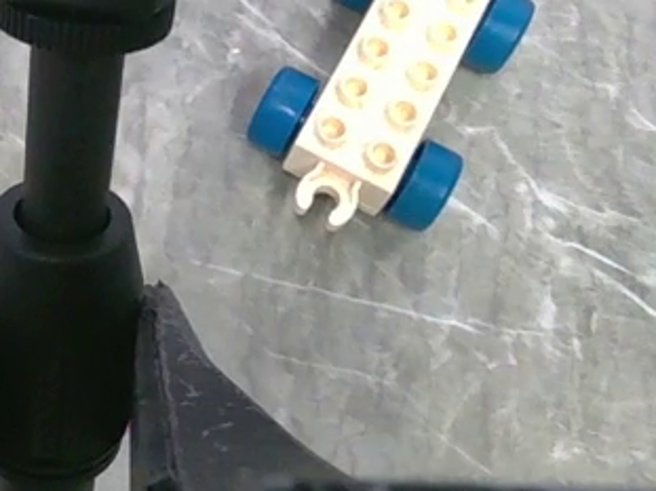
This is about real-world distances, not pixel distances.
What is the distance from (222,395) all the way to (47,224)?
34 millimetres

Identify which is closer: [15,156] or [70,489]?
[70,489]

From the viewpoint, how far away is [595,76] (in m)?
0.34

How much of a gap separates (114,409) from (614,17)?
27.8 cm

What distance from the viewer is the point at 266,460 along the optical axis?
3.15 inches

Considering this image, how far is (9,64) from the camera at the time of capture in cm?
28.8

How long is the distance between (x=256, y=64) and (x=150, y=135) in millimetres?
46

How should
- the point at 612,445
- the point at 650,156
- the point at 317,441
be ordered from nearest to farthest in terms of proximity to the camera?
1. the point at 317,441
2. the point at 612,445
3. the point at 650,156

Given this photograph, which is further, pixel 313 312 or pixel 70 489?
pixel 313 312

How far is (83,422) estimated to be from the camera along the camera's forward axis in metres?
0.12

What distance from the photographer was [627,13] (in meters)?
0.35

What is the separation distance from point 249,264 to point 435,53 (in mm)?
87

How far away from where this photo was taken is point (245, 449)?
0.269 feet

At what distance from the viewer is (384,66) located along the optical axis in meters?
0.29

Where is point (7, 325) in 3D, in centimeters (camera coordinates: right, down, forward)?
(-4.2, 1.1, 11.6)

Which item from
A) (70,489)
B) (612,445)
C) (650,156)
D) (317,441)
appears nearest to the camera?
(70,489)

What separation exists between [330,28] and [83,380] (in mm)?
223

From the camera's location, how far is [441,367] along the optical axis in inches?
11.43

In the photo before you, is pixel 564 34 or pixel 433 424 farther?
pixel 564 34

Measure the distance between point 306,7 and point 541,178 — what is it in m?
0.10

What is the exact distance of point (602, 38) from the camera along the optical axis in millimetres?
346

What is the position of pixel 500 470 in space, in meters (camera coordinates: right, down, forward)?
(0.047, 0.064, 0.284)

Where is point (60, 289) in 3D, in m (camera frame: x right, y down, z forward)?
(-0.034, 0.006, 0.114)
